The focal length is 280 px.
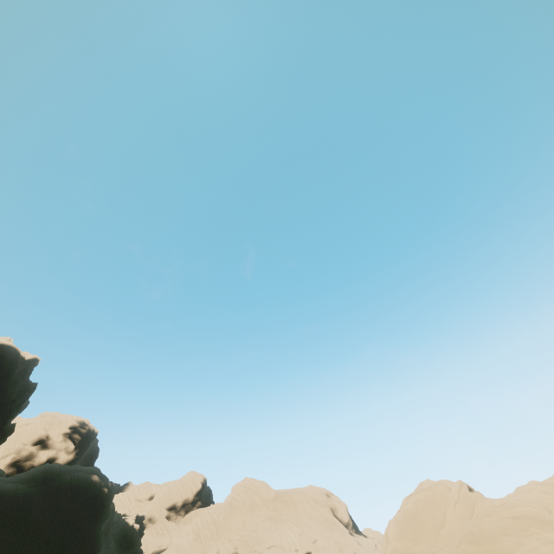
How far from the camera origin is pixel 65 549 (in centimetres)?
2772

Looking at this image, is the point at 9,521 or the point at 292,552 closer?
the point at 9,521

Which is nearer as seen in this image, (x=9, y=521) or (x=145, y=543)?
(x=9, y=521)

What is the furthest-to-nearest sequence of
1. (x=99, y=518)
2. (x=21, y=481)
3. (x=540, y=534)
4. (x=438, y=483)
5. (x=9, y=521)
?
(x=21, y=481), (x=99, y=518), (x=9, y=521), (x=438, y=483), (x=540, y=534)

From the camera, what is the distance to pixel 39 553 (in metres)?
26.3

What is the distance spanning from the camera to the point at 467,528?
1488 centimetres

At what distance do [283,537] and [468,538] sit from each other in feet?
218

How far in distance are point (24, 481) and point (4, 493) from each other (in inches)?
201

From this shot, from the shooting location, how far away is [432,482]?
70.8ft

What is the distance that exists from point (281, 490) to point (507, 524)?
79.5m

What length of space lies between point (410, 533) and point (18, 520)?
3749 cm

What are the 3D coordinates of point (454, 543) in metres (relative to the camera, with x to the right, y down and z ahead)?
(9.79, 14.72, 15.32)

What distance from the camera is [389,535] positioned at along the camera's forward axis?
2220 cm

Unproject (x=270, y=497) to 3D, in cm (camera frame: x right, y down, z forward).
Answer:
(-180, 6109, 7681)

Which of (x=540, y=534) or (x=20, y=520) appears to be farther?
(x=20, y=520)

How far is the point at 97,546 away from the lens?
29469 mm

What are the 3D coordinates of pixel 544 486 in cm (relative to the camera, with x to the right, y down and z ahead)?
(1851, 1449, 1920)

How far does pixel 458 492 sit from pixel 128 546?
53.8 meters

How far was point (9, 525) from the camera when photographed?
27.6 meters

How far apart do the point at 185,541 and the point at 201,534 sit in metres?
3.88

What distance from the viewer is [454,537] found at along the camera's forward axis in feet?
50.6

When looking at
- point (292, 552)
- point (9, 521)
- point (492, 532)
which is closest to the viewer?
point (492, 532)

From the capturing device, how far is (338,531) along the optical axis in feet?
205
